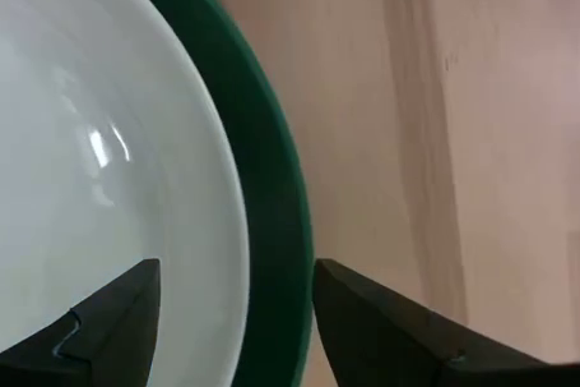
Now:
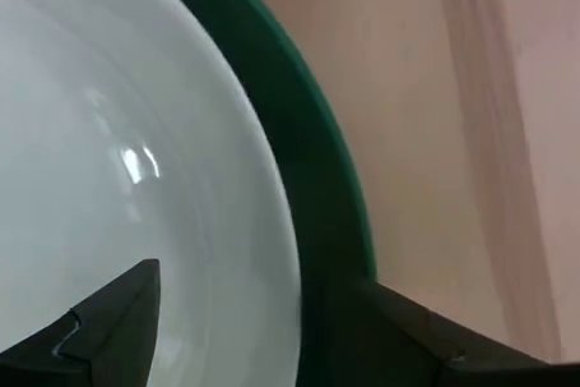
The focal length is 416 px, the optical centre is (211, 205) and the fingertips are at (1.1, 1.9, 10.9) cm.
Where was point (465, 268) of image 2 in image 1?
[393, 253]
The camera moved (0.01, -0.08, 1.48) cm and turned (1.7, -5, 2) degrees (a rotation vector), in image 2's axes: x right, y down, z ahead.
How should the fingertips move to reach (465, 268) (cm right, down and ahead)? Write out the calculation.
Same point in image 1: (393, 253)
Lens distortion: small, but the parallax is too slight for a reliable depth
Depth by eye ~ 13.5 cm
Right of the camera ~ 8.4 cm
Down from the camera ~ 2.1 cm
From the fingertips = (right, down, depth) - fingertips = (8.4, 2.1, 13.5) - (1.1, 1.9, 10.9) = (7.3, 0.2, 2.6) cm
Between the fingers? no
